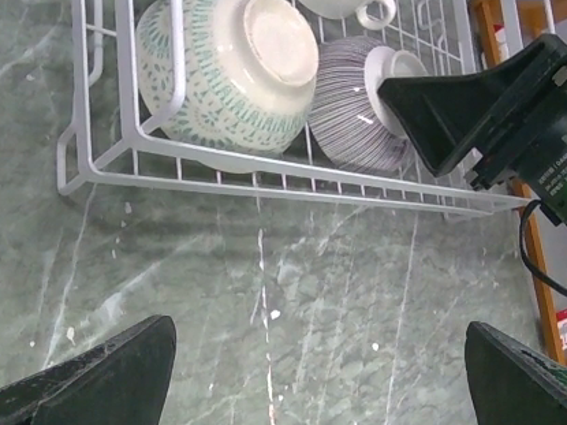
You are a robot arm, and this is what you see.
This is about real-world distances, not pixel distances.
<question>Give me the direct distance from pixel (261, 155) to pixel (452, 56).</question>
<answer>Around 409 millimeters.</answer>
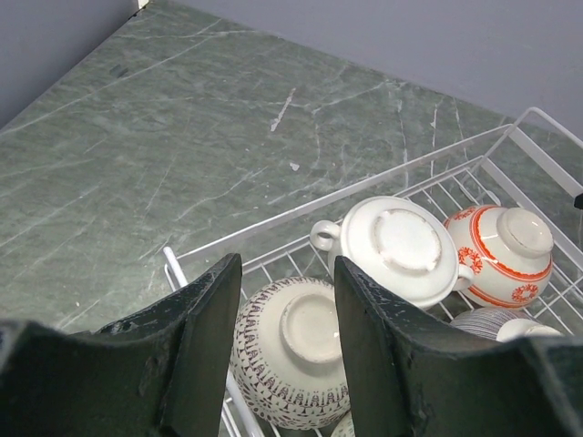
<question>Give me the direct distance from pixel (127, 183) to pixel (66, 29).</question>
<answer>Around 274 millimeters.</answer>
